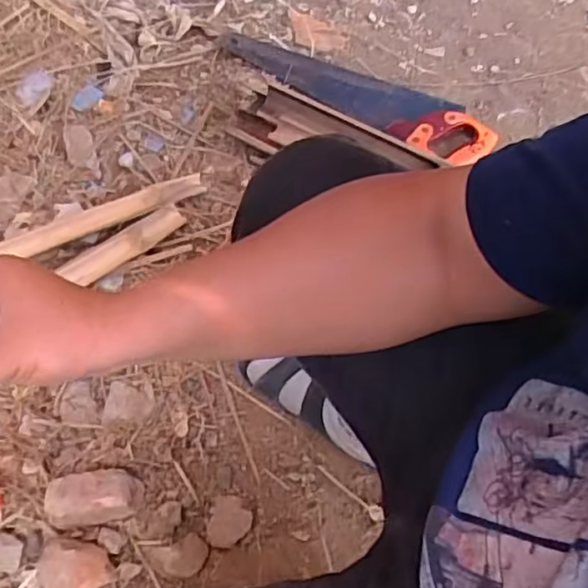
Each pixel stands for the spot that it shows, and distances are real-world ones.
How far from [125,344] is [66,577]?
481 millimetres

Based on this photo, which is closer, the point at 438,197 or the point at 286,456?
the point at 438,197

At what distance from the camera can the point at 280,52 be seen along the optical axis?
3.844 feet

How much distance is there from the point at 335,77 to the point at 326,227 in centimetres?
82.7

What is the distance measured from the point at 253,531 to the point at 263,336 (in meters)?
0.477

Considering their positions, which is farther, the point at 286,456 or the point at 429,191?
the point at 286,456

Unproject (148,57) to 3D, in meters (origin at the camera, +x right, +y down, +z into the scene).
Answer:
(-0.284, -0.462, 1.191)

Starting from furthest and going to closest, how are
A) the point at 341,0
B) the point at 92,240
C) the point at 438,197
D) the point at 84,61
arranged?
the point at 341,0
the point at 84,61
the point at 92,240
the point at 438,197

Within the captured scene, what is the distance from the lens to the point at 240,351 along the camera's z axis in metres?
0.424

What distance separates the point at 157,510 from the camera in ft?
2.615

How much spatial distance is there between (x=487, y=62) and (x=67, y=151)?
0.826 metres

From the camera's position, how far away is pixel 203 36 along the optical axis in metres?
1.217

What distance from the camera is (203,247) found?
38.33 inches

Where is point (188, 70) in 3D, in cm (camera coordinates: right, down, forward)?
(-20.1, -42.8, 116.8)

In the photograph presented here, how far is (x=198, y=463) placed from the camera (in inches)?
32.74

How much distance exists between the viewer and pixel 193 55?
1191 millimetres

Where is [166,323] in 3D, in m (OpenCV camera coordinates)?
(-0.081, 0.018, 0.397)

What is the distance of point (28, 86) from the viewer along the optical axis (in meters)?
1.053

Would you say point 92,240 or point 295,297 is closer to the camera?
point 295,297

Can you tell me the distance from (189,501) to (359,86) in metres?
0.776

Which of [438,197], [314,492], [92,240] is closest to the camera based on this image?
[438,197]

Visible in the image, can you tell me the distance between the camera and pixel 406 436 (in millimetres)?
508

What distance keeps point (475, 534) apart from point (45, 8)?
3.888ft
